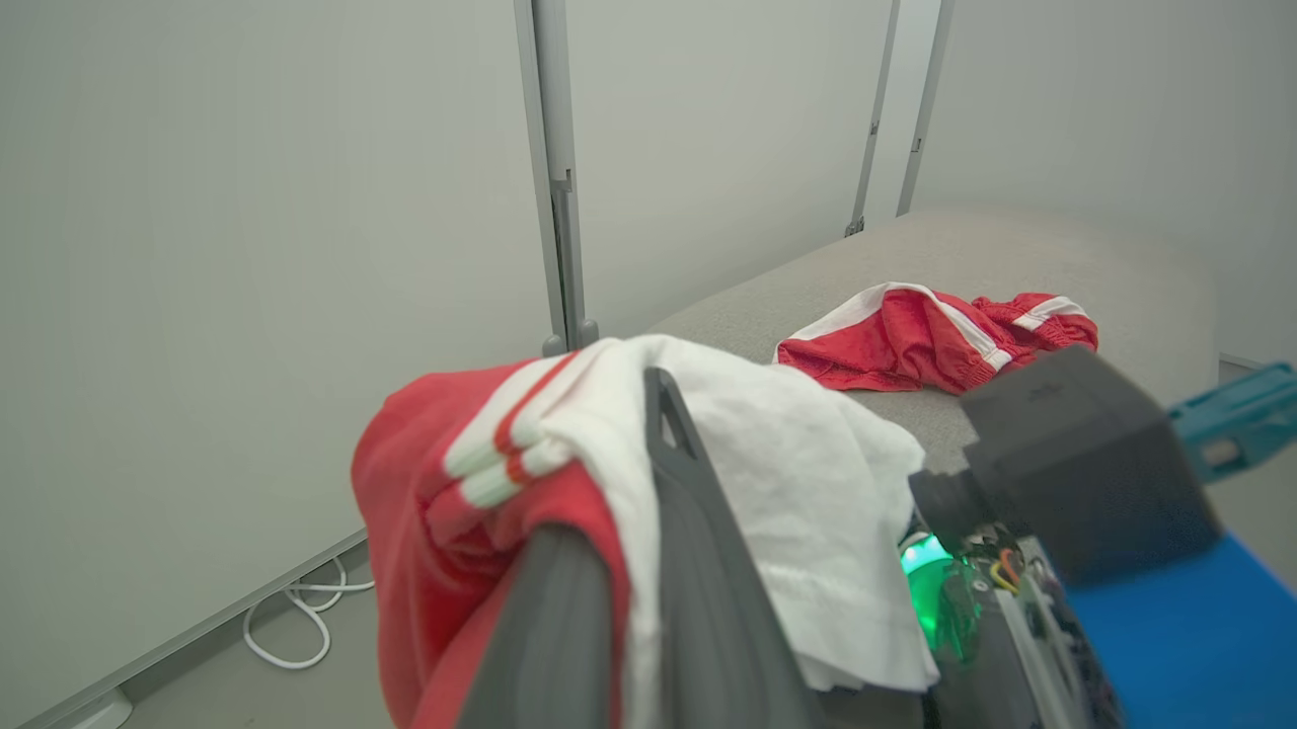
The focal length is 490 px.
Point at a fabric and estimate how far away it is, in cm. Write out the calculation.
Location: (907, 337)
Edge pixels: (935, 385), (939, 292)
Apparent size = sqrt((939 - 935)**2 + (385 - 292)**2) = 93 px
True size ~ 8.7 cm
Depth = focal length * true size / apparent size = 490 * 8.7 / 93 = 45.8 cm
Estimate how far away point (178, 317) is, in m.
0.472
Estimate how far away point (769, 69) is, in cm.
99.6
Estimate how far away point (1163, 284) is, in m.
0.702
